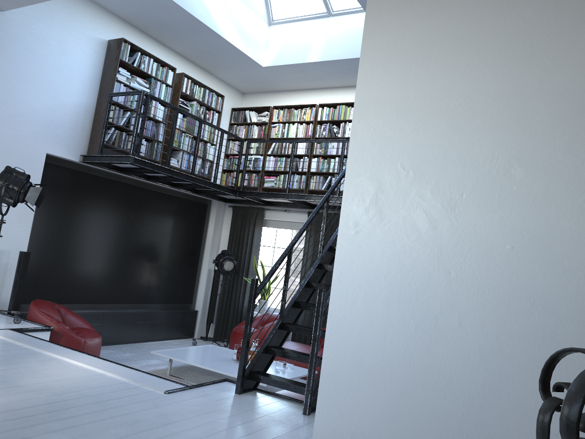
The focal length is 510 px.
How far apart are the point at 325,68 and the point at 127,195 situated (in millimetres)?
3556

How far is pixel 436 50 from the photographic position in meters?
2.89

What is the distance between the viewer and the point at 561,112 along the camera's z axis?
2.50 meters

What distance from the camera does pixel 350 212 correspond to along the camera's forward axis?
2.97 m

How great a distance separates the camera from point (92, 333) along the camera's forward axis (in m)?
5.74

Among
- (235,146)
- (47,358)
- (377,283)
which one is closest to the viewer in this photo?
(377,283)

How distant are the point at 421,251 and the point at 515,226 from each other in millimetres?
488

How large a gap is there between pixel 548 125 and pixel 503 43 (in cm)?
52

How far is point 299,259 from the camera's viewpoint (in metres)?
8.50

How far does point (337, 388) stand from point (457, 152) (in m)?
1.46

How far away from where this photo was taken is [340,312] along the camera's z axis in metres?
2.89

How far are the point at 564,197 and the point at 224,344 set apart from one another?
22.3 ft

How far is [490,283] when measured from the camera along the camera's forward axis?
99.4 inches

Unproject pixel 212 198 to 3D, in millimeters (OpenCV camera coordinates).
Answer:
(-1403, -10, 8850)

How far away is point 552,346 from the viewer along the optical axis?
2.35 m

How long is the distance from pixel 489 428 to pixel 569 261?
877mm

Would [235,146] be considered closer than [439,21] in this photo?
No

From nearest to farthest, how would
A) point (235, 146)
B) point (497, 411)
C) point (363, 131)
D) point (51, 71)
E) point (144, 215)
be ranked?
point (497, 411), point (363, 131), point (51, 71), point (144, 215), point (235, 146)

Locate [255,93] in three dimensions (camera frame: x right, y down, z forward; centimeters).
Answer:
(-70, -196, 941)

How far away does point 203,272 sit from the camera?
29.4 feet

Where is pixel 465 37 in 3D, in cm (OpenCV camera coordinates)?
(96, -90, 281)

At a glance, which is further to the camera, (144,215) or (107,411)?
(144,215)
